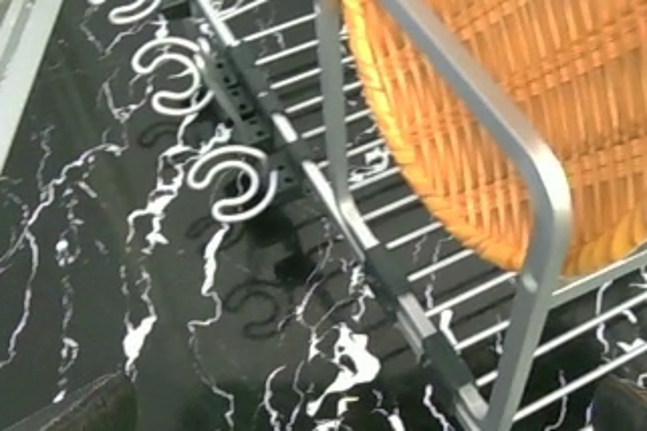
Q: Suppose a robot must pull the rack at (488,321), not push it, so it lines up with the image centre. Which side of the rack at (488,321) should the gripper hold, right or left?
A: Left.
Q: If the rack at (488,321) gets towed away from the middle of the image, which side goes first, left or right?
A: Right.
